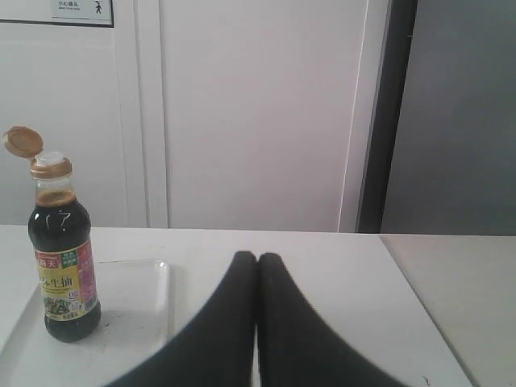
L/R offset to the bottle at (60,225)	0.22 meters left
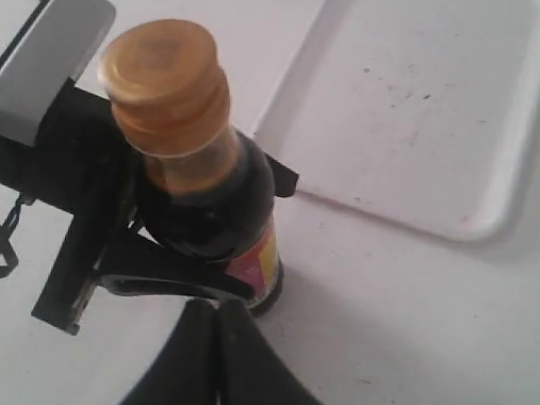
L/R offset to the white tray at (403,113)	0.17 meters right
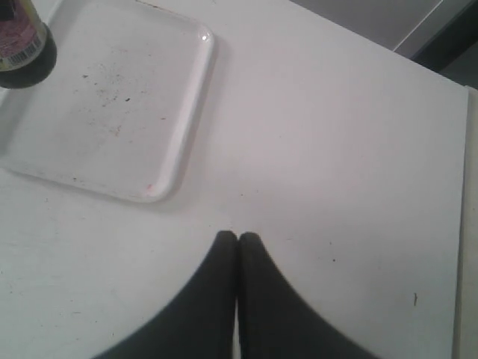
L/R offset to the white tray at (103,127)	0.15 meters left
